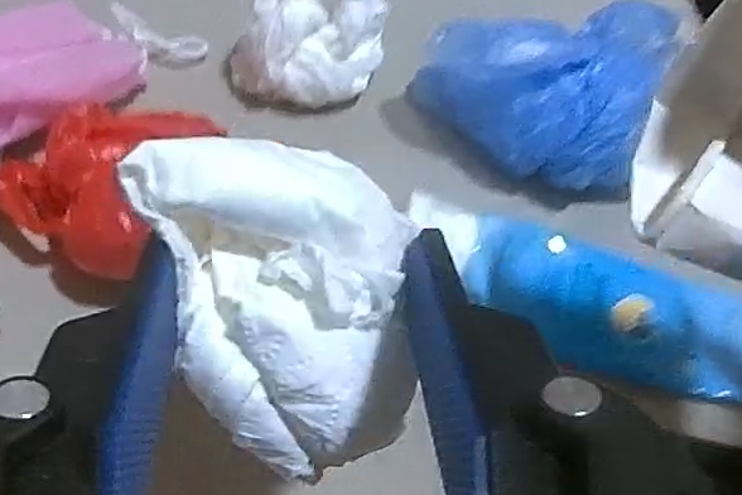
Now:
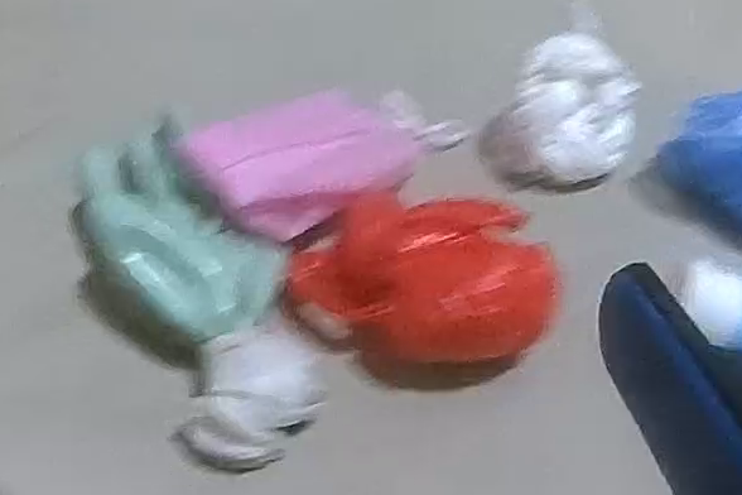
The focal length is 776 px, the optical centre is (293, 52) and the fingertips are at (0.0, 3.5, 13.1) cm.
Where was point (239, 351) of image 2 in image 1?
out of view
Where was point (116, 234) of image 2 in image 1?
out of view
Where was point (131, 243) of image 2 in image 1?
out of view
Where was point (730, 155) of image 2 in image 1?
[484, 85]
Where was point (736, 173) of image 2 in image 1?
[491, 105]
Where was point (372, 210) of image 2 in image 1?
[74, 121]
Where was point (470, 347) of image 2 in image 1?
[143, 266]
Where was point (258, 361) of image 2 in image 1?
out of view
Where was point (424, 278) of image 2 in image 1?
[101, 191]
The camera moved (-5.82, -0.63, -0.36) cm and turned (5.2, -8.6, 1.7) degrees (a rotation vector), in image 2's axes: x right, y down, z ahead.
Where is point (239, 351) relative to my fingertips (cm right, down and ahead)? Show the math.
Same point in image 1: out of view, so can't triangulate
Depth by eye ≈ 20.6 cm
Right of the camera ≈ -1.5 cm
Down from the camera ≈ 8.4 cm
Offset = (right, down, depth) − fingertips = (-1.5, 8.4, 20.6) − (0.0, 3.5, 13.1) = (-1.5, 4.9, 7.5) cm
Between the fingers? no
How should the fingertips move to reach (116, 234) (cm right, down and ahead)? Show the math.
Same point in image 1: out of view, so can't triangulate
Depth by eye ≈ 22.4 cm
Right of the camera ≈ -5.3 cm
Down from the camera ≈ 5.4 cm
Offset = (right, down, depth) − fingertips = (-5.3, 5.4, 22.4) − (0.0, 3.5, 13.1) = (-5.3, 1.9, 9.3) cm
Between the fingers? no
